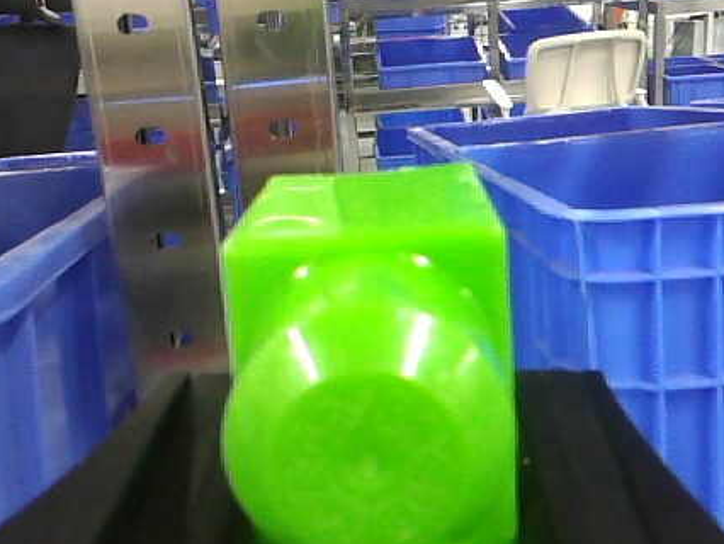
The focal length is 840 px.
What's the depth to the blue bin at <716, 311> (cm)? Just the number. 36.4
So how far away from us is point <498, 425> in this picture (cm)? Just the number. 8.6
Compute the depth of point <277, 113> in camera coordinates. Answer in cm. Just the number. 36.0
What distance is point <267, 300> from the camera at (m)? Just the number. 0.094
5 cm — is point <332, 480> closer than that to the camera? no
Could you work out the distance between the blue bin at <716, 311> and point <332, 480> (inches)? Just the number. 12.6
